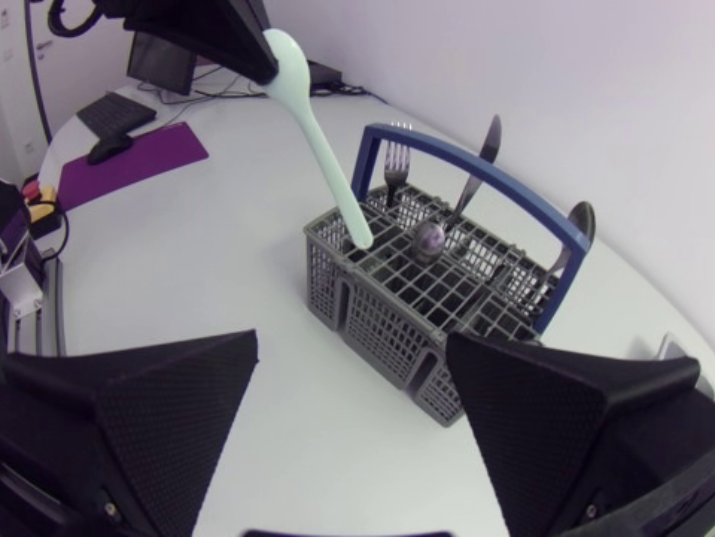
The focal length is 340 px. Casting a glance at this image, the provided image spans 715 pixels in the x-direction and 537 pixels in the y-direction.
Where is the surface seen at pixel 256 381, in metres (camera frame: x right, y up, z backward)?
(-0.101, -0.115, -0.320)

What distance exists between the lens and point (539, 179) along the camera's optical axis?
0.655 m

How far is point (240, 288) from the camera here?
400 mm

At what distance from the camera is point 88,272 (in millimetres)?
378

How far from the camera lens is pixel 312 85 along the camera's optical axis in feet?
3.097

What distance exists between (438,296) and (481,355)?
20.2 cm

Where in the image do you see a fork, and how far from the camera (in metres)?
(396, 154), 0.306 metres

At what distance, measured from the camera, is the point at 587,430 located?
4.3cm

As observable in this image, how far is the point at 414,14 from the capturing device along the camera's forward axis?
70.1 cm

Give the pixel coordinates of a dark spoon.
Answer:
(577, 224)

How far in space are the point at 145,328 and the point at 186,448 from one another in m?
0.353

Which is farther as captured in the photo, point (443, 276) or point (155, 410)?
point (443, 276)

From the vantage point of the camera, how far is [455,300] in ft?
0.888

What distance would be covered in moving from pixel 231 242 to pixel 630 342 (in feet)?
2.045

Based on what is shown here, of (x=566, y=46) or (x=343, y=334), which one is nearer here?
(x=343, y=334)

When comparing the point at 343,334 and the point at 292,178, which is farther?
the point at 292,178

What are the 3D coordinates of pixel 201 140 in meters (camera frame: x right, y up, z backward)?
(-0.351, 0.283, -0.667)

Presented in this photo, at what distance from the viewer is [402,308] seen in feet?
0.833

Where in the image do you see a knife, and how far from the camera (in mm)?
[493,136], 278 mm

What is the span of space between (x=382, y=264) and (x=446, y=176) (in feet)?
1.424
